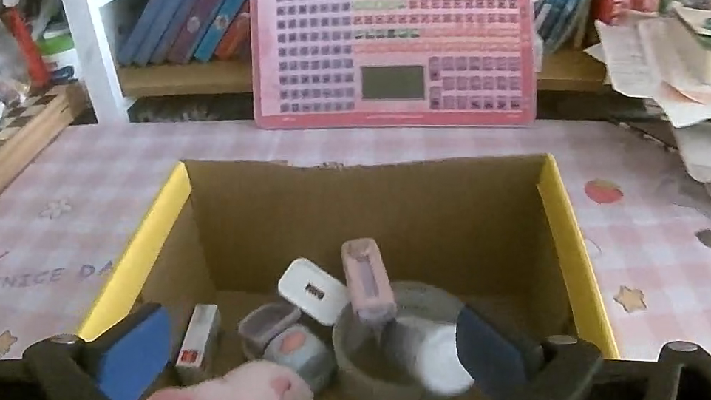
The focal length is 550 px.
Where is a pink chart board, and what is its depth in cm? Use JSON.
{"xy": [392, 31], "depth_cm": 58.2}
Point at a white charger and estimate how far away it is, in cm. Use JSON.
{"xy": [310, 287], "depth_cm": 33.3}
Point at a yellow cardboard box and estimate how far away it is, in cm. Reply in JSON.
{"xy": [565, 219], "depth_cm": 26.5}
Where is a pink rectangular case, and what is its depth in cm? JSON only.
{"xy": [366, 279], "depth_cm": 32.4}
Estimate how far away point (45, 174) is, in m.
0.610
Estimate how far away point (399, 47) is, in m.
0.584
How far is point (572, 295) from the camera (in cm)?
24.1
